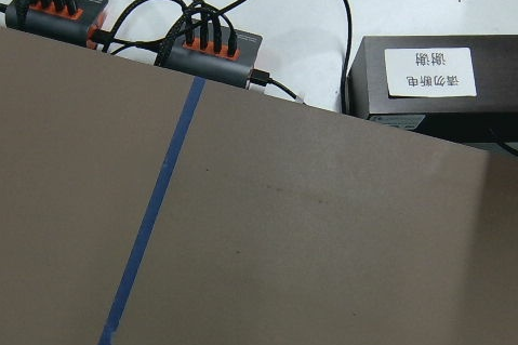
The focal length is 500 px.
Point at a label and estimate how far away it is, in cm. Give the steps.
Position in the image: (420, 73)
Edge pixels: (386, 73), (473, 71)
Size in pixels = sqrt((473 - 386)**2 + (73 - 71)**2) = 87 px
Actual size ~ 8.0 cm
Depth = focal length * actual size / size in pixels = 500 * 8.0 / 87 = 46.0 cm
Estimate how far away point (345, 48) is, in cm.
54.6
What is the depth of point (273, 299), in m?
0.38
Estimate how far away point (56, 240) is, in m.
0.40
